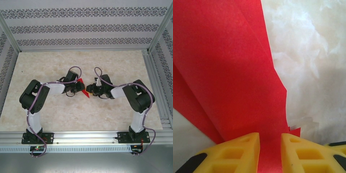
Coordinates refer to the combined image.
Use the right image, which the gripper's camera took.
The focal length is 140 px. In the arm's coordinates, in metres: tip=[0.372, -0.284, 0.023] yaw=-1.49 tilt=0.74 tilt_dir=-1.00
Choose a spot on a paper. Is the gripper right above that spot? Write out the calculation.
Paper: pixel (228, 72)
Going straight down, the gripper lands at: (266, 137)
Gap right in the image ≈ -0.026 m
Gap up in the image ≈ 0.044 m
Image right, in the arm's axes = (cos(yaw), sin(yaw)) = (cos(-1.49), sin(-1.49)) = (0.081, -0.997)
Image up, in the arm's axes = (-sin(yaw), cos(yaw)) = (0.997, 0.081)
Move = gap right · image right + gap up · image up = -0.026 · (0.081, -0.997) + 0.044 · (0.997, 0.081) = (0.042, 0.029) m
New position = tip + move = (0.372, -0.284) + (0.042, 0.029) = (0.414, -0.255) m
Distance to move = √(0.042² + 0.029²) = 0.051 m
Lined up (within 0.02 m)? 0.051 ≥ 0.02, so no
